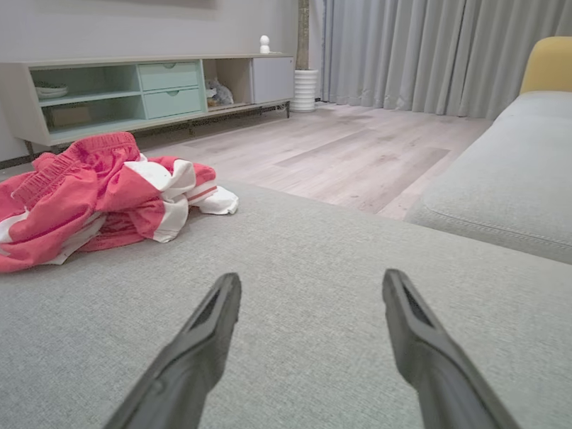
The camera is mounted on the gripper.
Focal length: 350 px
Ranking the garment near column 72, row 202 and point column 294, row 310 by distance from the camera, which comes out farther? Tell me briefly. The farther one is the garment near column 72, row 202.
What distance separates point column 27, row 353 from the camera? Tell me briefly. Depth: 0.8ft.
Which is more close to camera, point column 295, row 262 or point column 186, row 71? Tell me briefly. Point column 295, row 262, by the look of it.
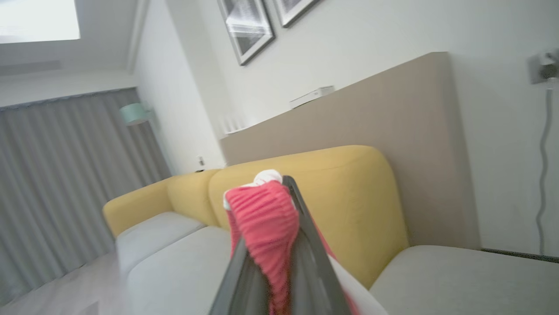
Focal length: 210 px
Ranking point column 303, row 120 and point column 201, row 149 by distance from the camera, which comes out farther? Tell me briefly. The farther one is point column 201, row 149.
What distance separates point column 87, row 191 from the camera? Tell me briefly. Depth: 9.0ft.
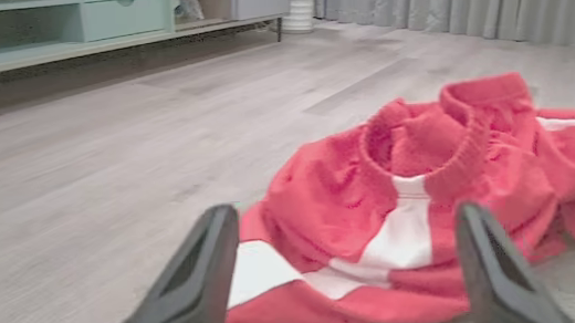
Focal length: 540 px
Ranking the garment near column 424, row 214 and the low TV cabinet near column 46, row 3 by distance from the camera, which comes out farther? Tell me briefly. The farther one is the low TV cabinet.
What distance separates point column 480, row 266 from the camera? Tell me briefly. Depth: 0.3ft.
